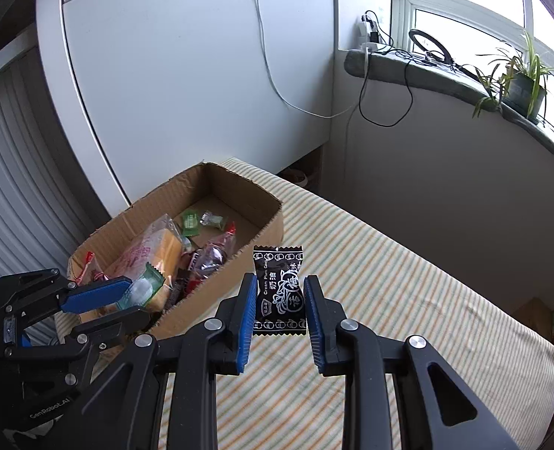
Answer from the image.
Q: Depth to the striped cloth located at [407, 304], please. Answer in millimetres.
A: It's about 226 mm away.
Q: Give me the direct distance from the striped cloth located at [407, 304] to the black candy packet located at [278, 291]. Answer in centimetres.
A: Approximately 19.4 cm.
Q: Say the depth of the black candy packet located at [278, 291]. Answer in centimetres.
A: The black candy packet located at [278, 291] sits about 12.1 cm away.
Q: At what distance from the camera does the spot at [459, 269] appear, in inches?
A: Roughly 23.0 in.
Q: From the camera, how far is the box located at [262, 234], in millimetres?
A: Approximately 233 mm.
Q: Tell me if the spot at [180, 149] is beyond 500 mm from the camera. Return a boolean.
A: False
